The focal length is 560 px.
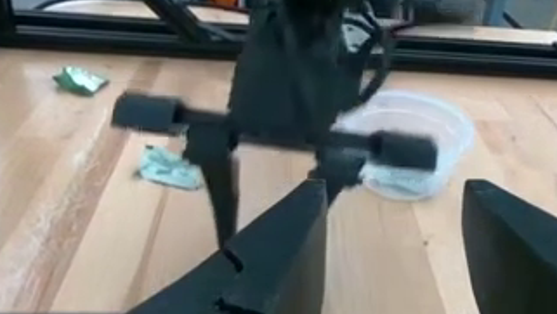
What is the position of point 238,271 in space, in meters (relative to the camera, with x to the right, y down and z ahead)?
(-0.005, 0.014, 0.070)

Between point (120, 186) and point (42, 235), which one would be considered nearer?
point (42, 235)

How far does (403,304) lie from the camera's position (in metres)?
0.351

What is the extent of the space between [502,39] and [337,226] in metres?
0.479

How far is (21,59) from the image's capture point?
2.030ft

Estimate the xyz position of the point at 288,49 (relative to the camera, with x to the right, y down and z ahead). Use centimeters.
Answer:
(0.6, -5.4, 28.0)

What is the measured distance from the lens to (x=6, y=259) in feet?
1.225

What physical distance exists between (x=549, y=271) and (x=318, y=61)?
0.219m

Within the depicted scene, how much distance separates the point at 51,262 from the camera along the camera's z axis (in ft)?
1.224

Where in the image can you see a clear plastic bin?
(446, 129)

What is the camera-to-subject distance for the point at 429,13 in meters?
2.178

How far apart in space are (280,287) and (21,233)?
1.216ft

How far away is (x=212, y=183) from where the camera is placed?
0.327 m

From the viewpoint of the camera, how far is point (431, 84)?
0.623 meters

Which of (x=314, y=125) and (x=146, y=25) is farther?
(x=146, y=25)

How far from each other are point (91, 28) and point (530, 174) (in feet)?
1.655

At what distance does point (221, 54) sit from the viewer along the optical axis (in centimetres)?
64.1

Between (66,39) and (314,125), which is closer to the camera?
(314,125)
